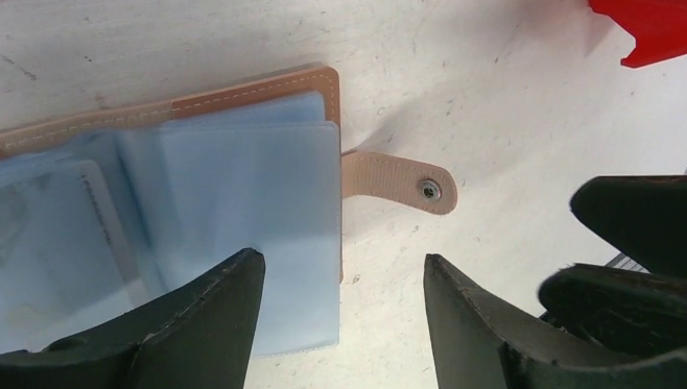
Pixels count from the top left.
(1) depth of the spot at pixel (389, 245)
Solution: 0.241 m.
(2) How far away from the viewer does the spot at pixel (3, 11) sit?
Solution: 0.108 m.
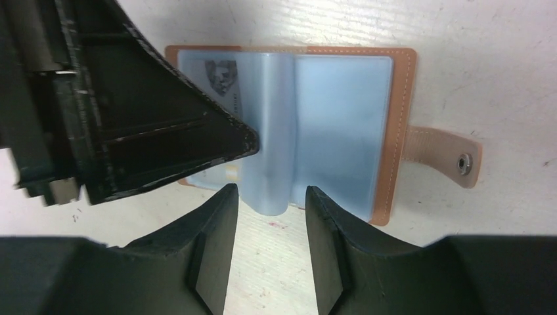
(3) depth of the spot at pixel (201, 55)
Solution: 0.188 m.
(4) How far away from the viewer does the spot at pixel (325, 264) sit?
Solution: 0.089 m.
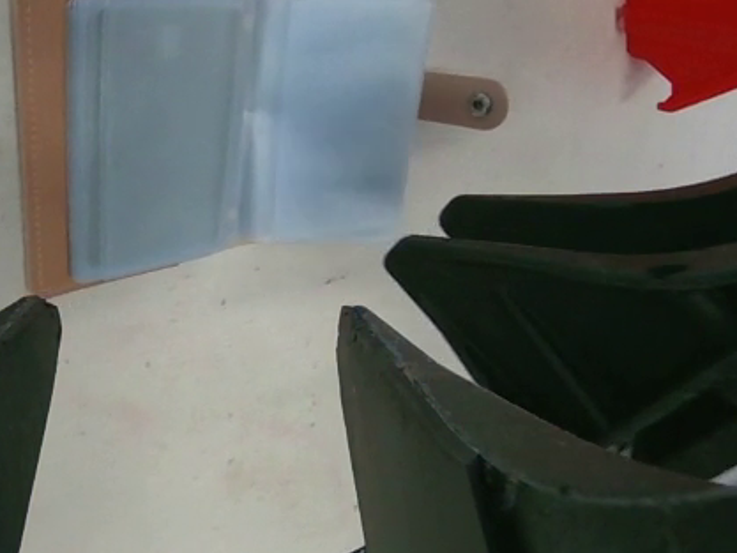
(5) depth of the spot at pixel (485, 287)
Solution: 0.233 m.
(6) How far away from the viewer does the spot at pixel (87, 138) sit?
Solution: 0.225 m.
